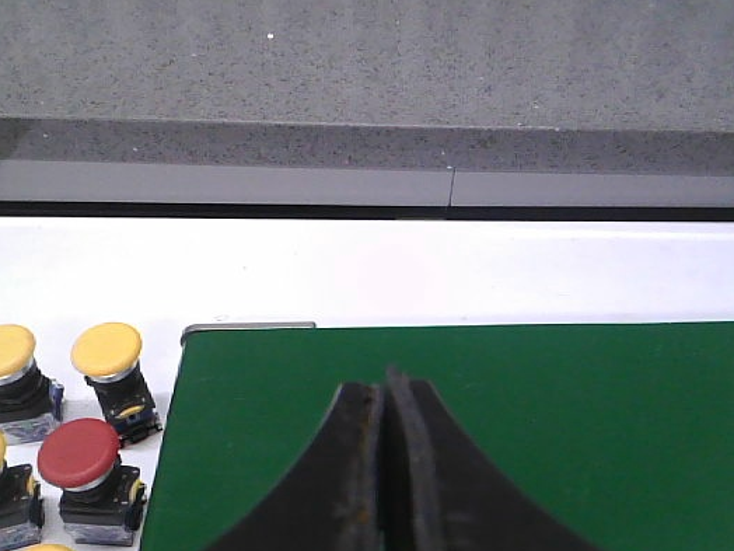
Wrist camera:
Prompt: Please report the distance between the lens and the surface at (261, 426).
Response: It's roughly 0.362 m from the lens.

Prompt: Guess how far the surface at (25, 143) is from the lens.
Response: Close to 0.544 m.

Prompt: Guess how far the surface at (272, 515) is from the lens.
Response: The surface at (272, 515) sits about 0.075 m away.

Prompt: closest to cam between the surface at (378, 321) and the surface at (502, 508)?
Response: The surface at (502, 508) is closer to the camera.

